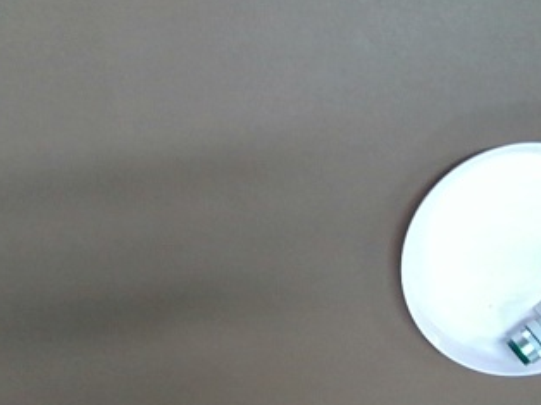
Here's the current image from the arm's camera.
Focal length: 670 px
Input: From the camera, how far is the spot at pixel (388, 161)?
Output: 0.517 meters
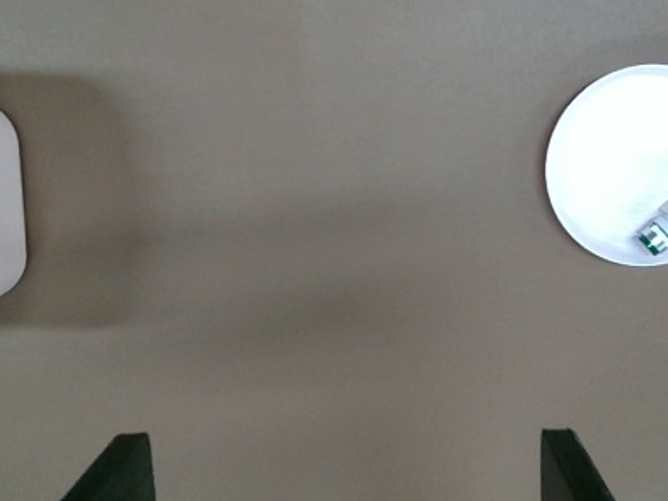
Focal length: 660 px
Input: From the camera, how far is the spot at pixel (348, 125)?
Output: 0.618 meters
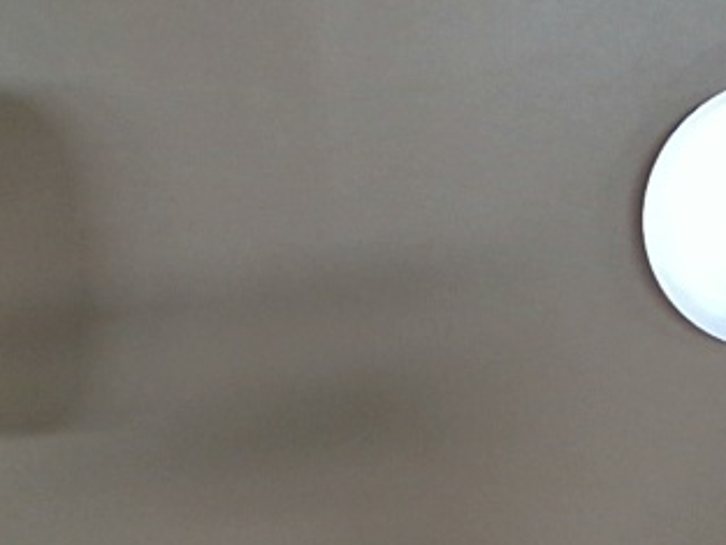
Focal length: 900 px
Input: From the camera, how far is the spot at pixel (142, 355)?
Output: 0.673 meters
